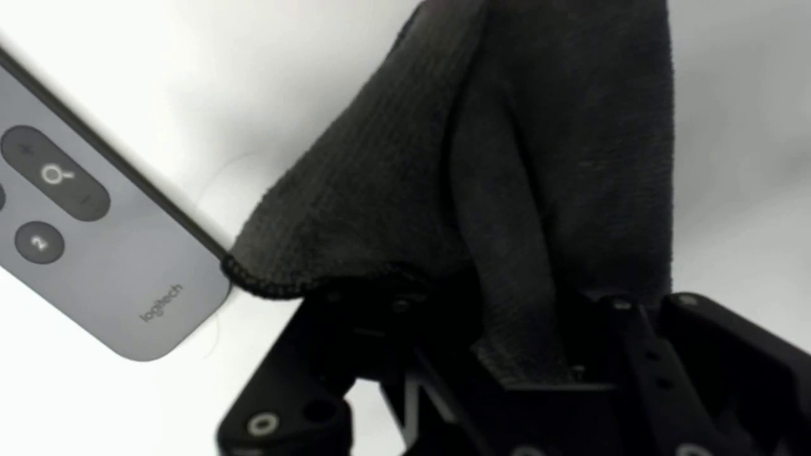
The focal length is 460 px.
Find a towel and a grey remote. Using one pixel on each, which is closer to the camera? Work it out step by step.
Towel: pixel (392, 190), depth ≈ 11.5 cm
Grey remote: pixel (126, 253), depth ≈ 14.3 cm
Depths: 11.5 < 14.3
Closer: towel
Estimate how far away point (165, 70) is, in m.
0.14
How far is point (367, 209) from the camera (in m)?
0.12
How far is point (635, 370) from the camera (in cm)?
9.1
